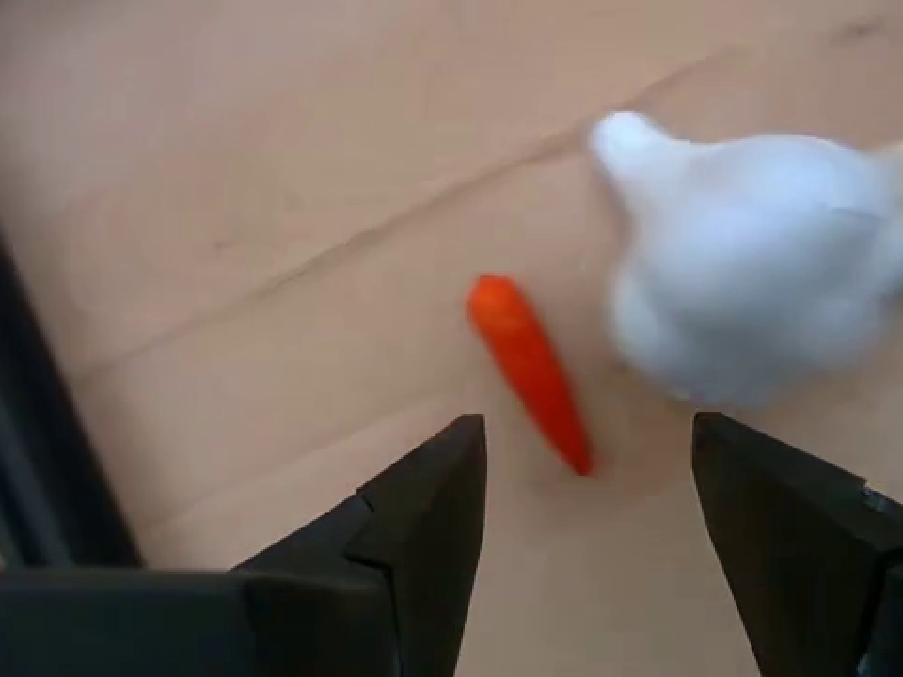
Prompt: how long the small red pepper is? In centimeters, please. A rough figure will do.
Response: 6 centimetres

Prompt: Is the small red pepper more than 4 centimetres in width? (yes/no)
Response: No

